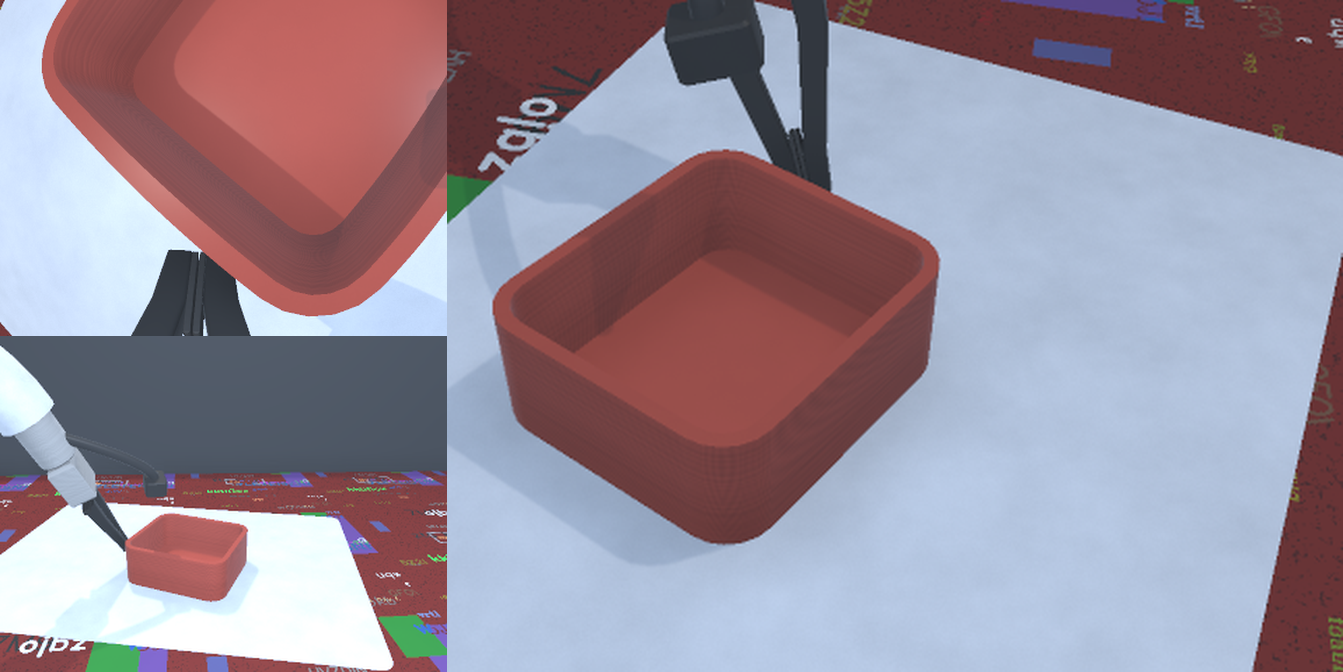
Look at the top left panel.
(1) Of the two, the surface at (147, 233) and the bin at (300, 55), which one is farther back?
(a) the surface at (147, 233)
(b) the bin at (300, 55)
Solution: a
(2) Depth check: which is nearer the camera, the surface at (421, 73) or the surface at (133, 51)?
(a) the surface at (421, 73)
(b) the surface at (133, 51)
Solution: a
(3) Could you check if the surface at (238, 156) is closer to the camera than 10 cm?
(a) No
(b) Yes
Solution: a
